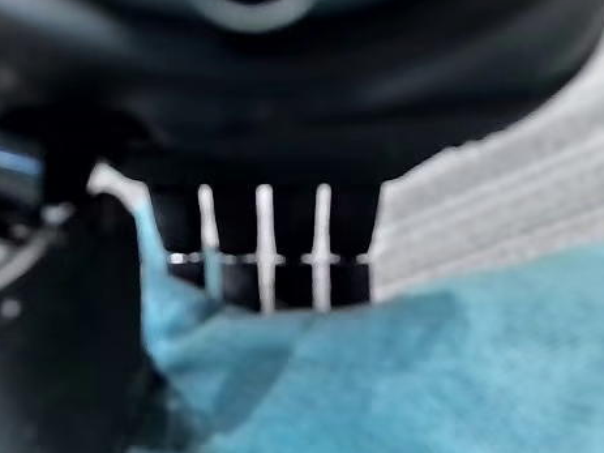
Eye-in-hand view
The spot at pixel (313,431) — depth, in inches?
around 3.7 inches
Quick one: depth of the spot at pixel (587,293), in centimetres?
around 9.6 centimetres
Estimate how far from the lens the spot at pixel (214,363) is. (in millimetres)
around 98 millimetres
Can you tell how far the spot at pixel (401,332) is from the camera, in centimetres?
around 9.4 centimetres
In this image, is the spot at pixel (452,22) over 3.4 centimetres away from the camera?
yes
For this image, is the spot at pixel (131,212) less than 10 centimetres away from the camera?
yes
